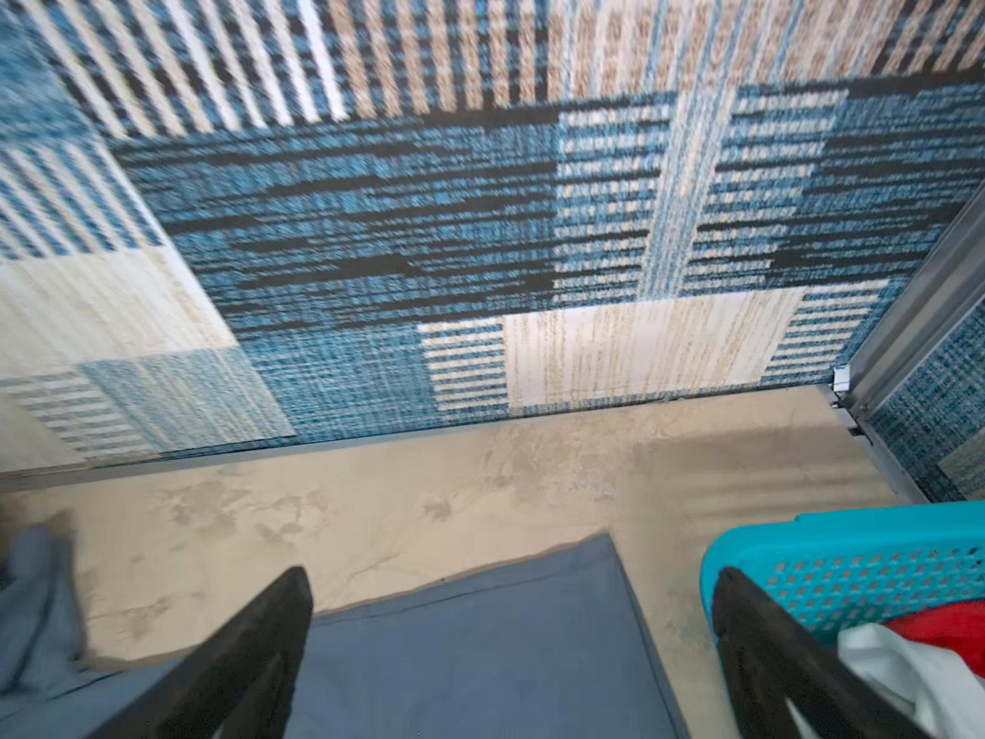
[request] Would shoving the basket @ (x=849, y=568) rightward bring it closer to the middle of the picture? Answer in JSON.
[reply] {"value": "no"}
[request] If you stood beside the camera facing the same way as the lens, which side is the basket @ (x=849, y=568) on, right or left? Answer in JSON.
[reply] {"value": "right"}
